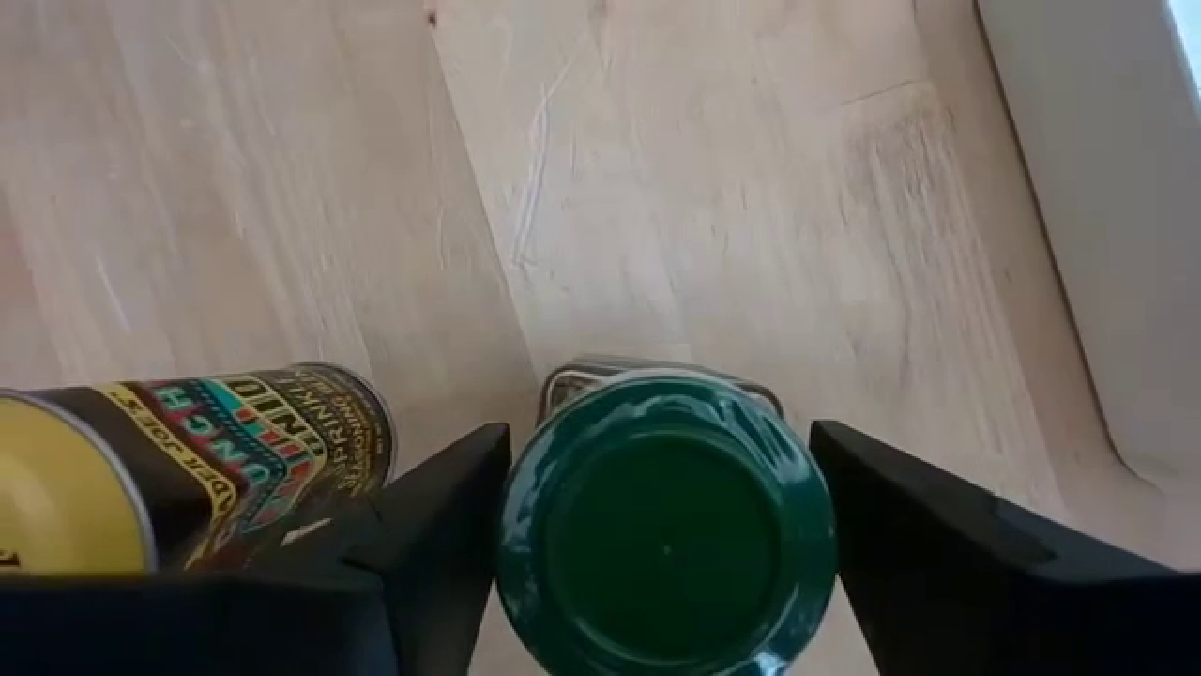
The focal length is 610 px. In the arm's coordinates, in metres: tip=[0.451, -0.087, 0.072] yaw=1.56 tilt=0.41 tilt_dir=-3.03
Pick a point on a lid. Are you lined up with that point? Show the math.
Lid: at (68, 509)
Going straight down, the gripper lands at: (662, 443)
Error right in the image ≈ -0.079 m
Error up in the image ≈ -0.005 m
Image right, in the arm's axes = (cos(yaw), sin(yaw)) = (cos(1.56), sin(1.56)) = (0.011, 1.000)
Image up, in the arm's axes = (-sin(yaw), cos(yaw)) = (-1.000, 0.011)
Move = error right × image right + error up × image up = -0.079 × (0.011, 1.000) + (-0.005) × (-1.000, 0.011) = (0.004, -0.079) m
New position = tip + move = (0.451, -0.087) + (0.004, -0.079) = (0.455, -0.166) m
Distance to move = √(0.004² + (-0.079)²) = 0.079 m
Lined up (within 0.02 m)? 0.079 ≥ 0.02, so no
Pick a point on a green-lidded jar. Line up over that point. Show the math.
Green-lidded jar: at (665, 566)
Going straight down, the gripper lands at: (662, 443)
Error right in the image ≈ -0.002 m
Error up in the image ≈ -0.011 m
Image right, in the arm's axes = (cos(yaw), sin(yaw)) = (cos(1.56), sin(1.56)) = (0.011, 1.000)
Image up, in the arm's axes = (-sin(yaw), cos(yaw)) = (-1.000, 0.011)
Move = error right × image right + error up × image up = -0.002 × (0.011, 1.000) + (-0.011) × (-1.000, 0.011) = (0.011, -0.002) m
New position = tip + move = (0.451, -0.087) + (0.011, -0.002) = (0.462, -0.089) m
Distance to move = √(0.011² + (-0.002)²) = 0.011 m
Lined up already (within 0.02 m)? 0.011 < 0.02, so yes
